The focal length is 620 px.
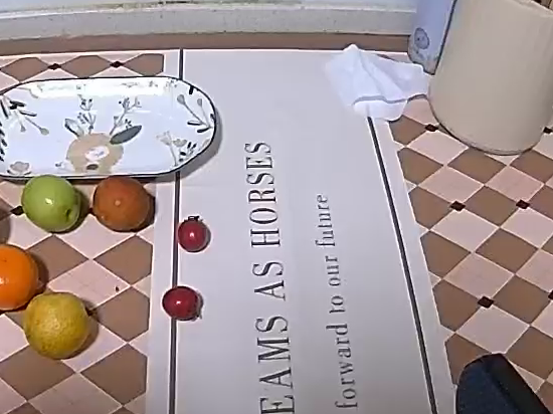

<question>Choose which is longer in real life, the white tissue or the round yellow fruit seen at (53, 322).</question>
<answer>white tissue</answer>
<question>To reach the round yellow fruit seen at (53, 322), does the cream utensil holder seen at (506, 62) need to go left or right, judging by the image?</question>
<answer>left</answer>
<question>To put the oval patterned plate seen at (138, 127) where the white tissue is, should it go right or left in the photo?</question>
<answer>right</answer>
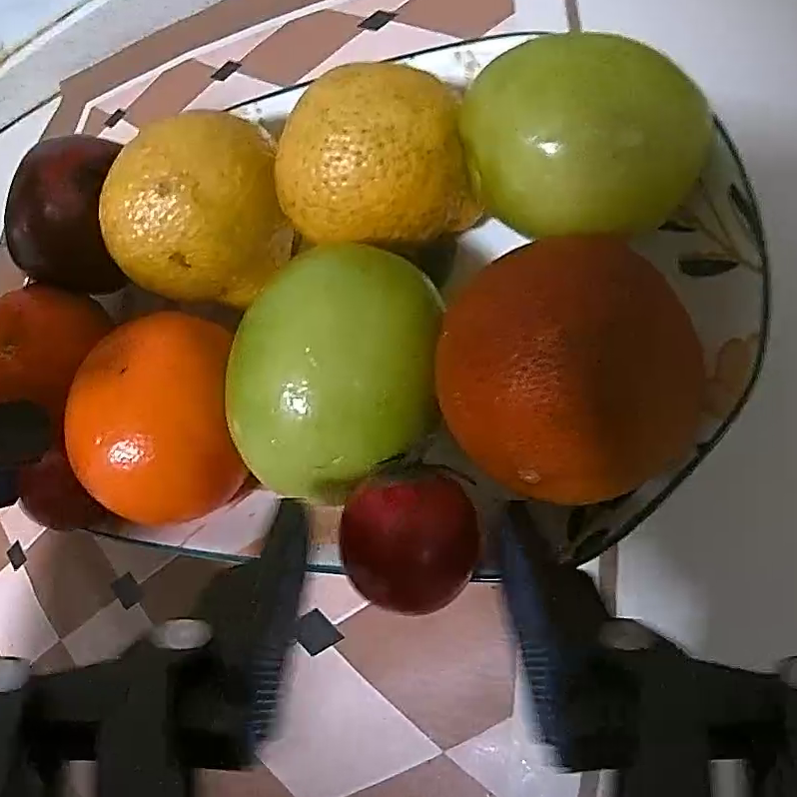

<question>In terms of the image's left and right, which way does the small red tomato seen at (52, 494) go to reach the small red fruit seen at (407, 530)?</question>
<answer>right</answer>
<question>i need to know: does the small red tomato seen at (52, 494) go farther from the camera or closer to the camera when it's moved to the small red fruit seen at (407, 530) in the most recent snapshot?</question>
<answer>closer</answer>
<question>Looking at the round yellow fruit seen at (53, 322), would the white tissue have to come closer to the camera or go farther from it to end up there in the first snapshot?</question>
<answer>closer</answer>
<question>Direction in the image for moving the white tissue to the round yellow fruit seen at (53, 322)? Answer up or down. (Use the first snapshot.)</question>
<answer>down</answer>
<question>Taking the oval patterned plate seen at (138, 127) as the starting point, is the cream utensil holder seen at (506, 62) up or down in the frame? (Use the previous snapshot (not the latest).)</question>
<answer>up</answer>
